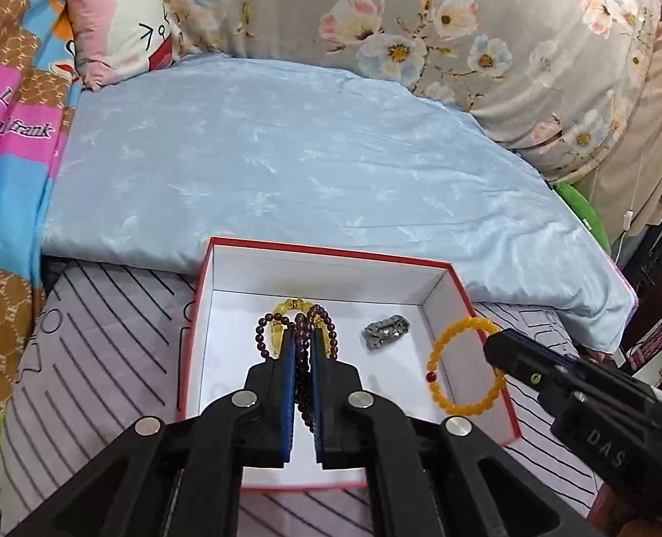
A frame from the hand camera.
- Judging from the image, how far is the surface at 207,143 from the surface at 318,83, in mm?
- 529 mm
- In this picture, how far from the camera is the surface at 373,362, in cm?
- 27.4 cm
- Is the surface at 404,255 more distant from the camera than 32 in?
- no
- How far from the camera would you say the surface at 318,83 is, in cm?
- 76.8 cm
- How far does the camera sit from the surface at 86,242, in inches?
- 8.9 in
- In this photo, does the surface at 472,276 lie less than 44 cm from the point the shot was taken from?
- yes
